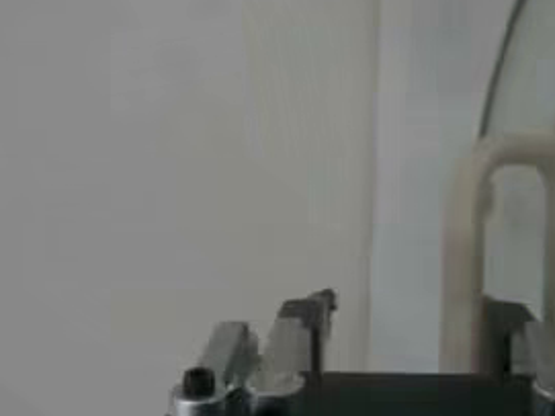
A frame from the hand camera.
From the viewpoint of this photo, the spot at pixel (156,132) is 57 centimetres away.
In this image, the depth of the spot at pixel (5,228) is roughly 57 centimetres.
From the lens, the spot at pixel (234,294) is about 60 centimetres away.
Measured from the camera, the spot at pixel (150,177) is 58 centimetres away.
